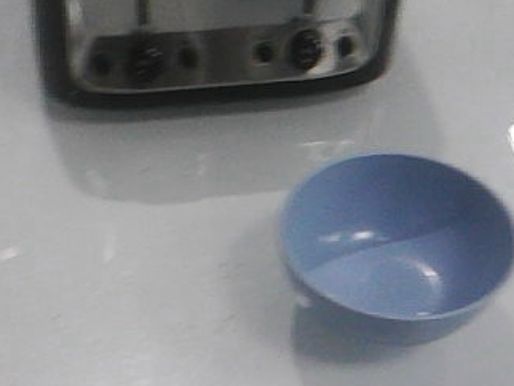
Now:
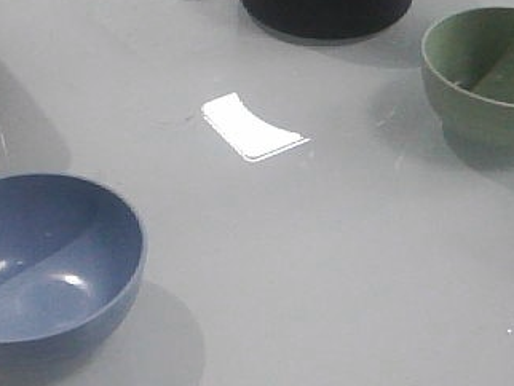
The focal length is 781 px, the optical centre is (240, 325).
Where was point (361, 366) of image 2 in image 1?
out of view
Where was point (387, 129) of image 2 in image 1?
out of view
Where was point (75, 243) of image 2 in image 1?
[437, 235]
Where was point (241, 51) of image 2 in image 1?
out of view
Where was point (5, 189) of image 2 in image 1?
[391, 166]
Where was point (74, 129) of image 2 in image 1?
[456, 123]
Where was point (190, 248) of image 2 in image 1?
out of view
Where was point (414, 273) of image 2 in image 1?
out of view
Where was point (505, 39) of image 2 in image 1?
out of view
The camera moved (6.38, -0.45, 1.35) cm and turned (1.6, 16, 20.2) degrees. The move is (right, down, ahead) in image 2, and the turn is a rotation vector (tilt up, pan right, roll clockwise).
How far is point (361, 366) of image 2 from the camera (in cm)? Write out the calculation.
In image 1: out of view, so can't triangulate
Estimated depth ≈ 45.4 cm
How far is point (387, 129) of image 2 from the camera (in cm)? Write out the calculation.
In image 1: out of view, so can't triangulate
Estimated depth ≈ 60.4 cm
